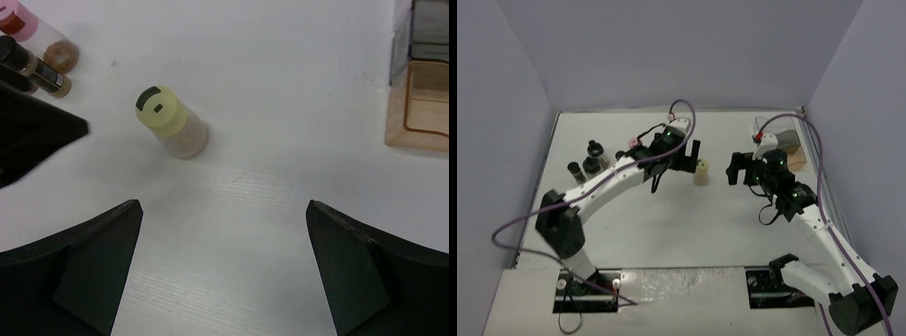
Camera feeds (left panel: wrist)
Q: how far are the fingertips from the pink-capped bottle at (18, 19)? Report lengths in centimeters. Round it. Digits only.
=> 40
